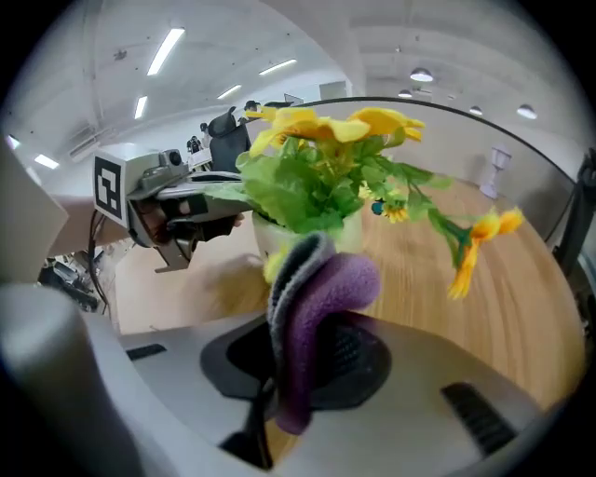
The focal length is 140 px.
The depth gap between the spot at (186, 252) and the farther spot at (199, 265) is 0.06 m.
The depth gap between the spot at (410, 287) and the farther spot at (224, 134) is 0.68 m.
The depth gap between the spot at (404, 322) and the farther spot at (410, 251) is 0.06 m.
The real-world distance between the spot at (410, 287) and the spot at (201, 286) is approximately 0.27 m.
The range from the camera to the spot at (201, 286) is 0.17 m.
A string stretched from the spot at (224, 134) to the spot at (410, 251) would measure 1.19 m.
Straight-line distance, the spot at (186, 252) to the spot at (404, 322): 0.25 m.
